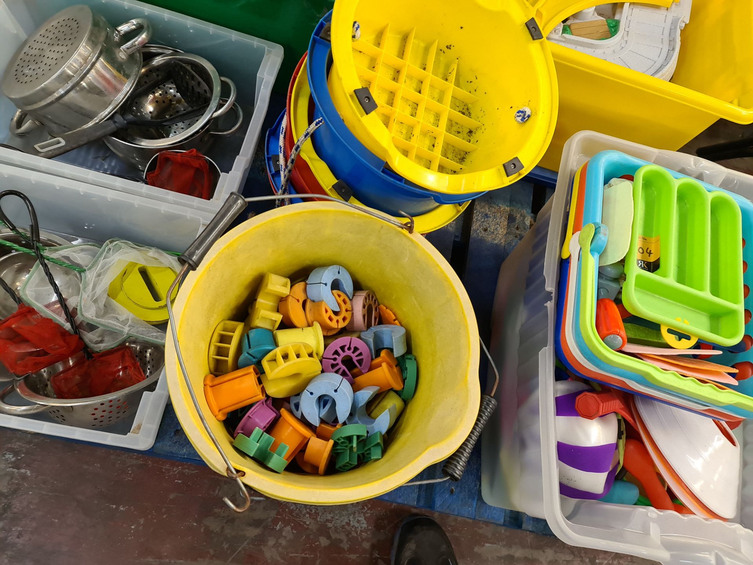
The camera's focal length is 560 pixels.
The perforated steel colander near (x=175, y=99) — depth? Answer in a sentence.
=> Measured from the camera, the perforated steel colander near (x=175, y=99) is 794 mm away.
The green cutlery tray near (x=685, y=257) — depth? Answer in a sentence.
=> Measured from the camera, the green cutlery tray near (x=685, y=257) is 645 mm away.
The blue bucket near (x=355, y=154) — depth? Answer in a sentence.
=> Measured from the camera, the blue bucket near (x=355, y=154) is 585 mm away.
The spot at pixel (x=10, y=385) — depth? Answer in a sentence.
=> Measured from the camera, the spot at pixel (x=10, y=385) is 673 mm away.
